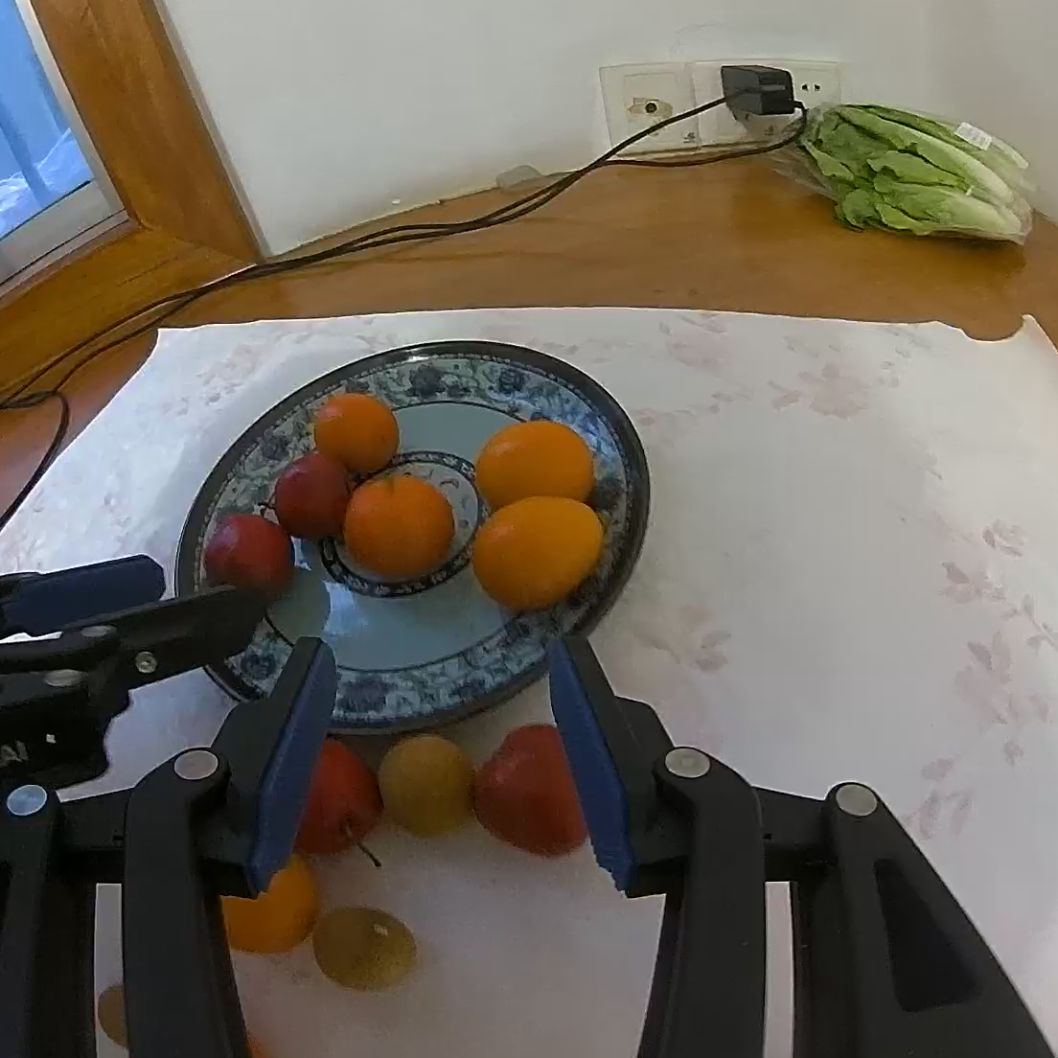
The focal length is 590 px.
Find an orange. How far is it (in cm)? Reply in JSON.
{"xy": [532, 459], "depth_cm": 18.2}
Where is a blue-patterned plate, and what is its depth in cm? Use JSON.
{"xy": [425, 650], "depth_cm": 17.9}
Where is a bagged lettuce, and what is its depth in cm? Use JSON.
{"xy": [894, 170], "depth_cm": 28.0}
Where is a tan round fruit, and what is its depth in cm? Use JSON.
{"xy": [425, 775], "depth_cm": 13.6}
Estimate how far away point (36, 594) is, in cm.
15.2
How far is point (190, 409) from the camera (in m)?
0.32
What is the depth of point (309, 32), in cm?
35.6
